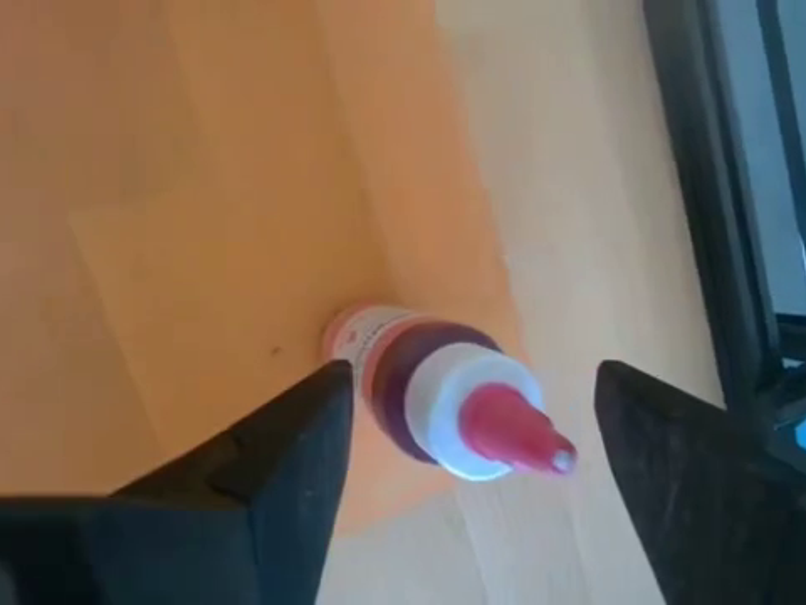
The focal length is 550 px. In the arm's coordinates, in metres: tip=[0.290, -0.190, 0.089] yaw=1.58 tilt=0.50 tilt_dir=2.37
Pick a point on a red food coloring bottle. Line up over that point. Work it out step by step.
Red food coloring bottle: pixel (440, 400)
Spot straight below the gripper: (454, 391)
Error right in the picture ≈ -0.002 m
Error up in the picture ≈ -0.002 m
Picture right, in the arm's axes = (cos(yaw), sin(yaw)) = (cos(1.58), sin(1.58)) = (-0.009, 1.000)
Picture up, in the arm's axes = (-sin(yaw), cos(yaw)) = (-1.000, -0.009)
Move = error right × picture right + error up × picture up = -0.002 × (-0.009, 1.000) + (-0.002) × (-1.000, -0.009) = (0.002, -0.002) m
New position = tip + move = (0.290, -0.190) + (0.002, -0.002) = (0.292, -0.192) m
Length of the move = √(0.002² + (-0.002)²) = 0.003 m
Already lined up (within 0.02 m)? 0.003 < 0.02, so yes
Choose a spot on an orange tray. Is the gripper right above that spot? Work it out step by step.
Orange tray: pixel (79, 168)
Spot straight below the gripper: (454, 391)
Error right in the picture ≈ -0.084 m
Error up in the picture ≈ 0.059 m
Picture right, in the arm's axes = (cos(yaw), sin(yaw)) = (cos(1.58), sin(1.58)) = (-0.009, 1.000)
Picture up, in the arm's axes = (-sin(yaw), cos(yaw)) = (-1.000, -0.009)
Move = error right × picture right + error up × picture up = -0.084 × (-0.009, 1.000) + 0.059 × (-1.000, -0.009) = (-0.058, -0.085) m
New position = tip + move = (0.290, -0.190) + (-0.058, -0.085) = (0.232, -0.275) m
Length of the move = √((-0.058)² + (-0.085)²) = 0.103 m
Lined up (within 0.02 m)? 0.103 ≥ 0.02, so no
